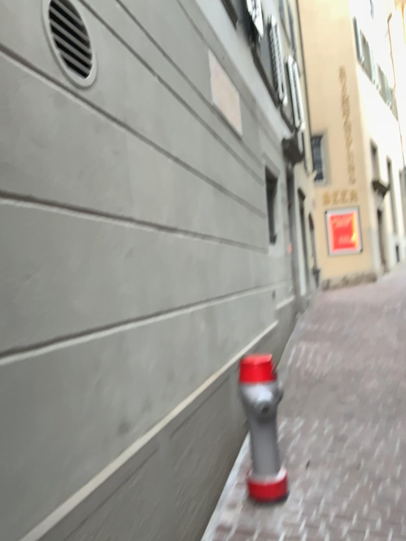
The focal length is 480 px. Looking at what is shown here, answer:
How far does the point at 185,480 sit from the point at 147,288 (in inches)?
36.6

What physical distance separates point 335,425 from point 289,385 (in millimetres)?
1037

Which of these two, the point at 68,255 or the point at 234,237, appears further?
the point at 234,237

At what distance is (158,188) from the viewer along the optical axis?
2406mm

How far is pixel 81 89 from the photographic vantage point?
1728 mm

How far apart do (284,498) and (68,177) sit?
209 cm

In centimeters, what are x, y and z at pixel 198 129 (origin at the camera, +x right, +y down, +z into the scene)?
(-3, -98, 330)

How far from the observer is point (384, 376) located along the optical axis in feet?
15.4

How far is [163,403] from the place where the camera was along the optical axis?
2.15 m

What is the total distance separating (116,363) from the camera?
176cm

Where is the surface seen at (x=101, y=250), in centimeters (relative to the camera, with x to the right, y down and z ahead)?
(-37, -7, 175)

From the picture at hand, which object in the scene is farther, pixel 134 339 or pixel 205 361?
pixel 205 361

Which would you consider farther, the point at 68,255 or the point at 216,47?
the point at 216,47

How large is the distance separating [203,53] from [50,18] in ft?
7.22

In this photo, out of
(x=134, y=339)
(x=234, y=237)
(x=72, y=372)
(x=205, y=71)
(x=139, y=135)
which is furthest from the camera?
(x=234, y=237)

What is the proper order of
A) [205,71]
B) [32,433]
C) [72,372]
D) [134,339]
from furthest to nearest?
[205,71] → [134,339] → [72,372] → [32,433]

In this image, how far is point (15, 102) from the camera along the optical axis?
1.35 metres

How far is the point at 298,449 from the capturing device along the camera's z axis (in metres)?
3.22

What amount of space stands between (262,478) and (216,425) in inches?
16.0

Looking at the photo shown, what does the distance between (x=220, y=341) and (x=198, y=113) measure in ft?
5.22

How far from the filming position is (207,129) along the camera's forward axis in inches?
140

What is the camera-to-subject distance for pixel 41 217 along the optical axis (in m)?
1.41

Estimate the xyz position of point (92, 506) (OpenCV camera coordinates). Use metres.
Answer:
(-0.33, 0.71, 1.44)
